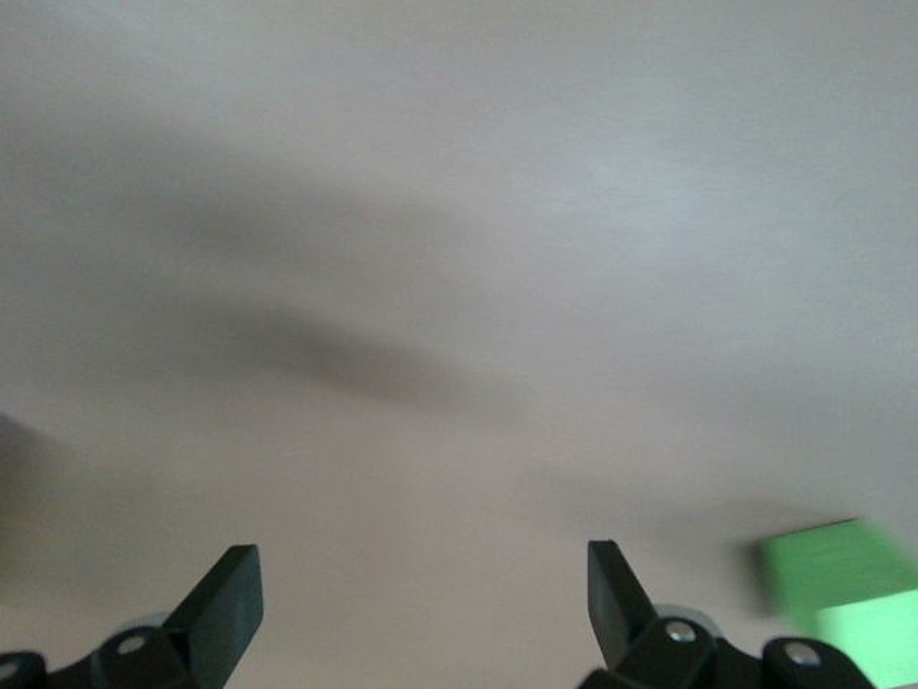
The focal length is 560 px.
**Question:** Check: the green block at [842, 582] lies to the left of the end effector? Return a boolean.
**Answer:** False

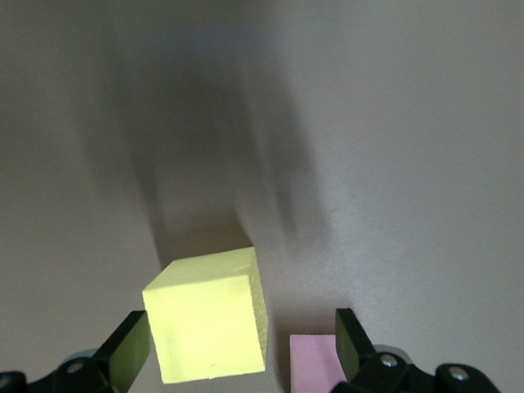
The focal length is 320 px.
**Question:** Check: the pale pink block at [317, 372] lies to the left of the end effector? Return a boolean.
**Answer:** False

